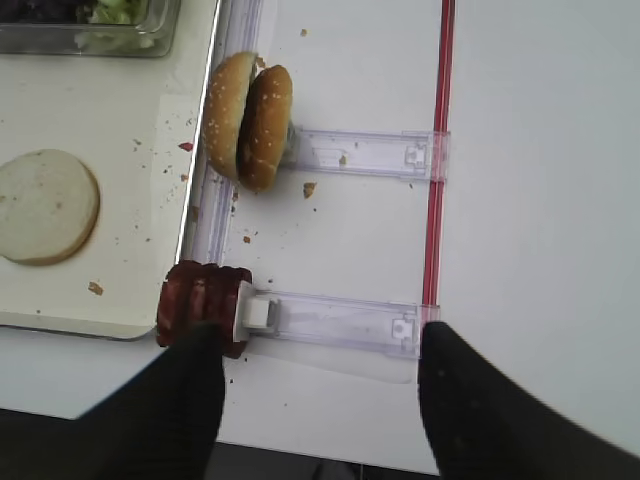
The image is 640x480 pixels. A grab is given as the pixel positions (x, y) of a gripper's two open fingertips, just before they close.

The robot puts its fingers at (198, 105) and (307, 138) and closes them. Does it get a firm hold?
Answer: Yes

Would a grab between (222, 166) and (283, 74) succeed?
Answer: No

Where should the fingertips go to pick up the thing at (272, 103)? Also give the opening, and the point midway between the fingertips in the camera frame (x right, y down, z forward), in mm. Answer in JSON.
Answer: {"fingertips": [[199, 112], [308, 127]], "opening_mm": 74, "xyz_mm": [-46, -69, 321]}

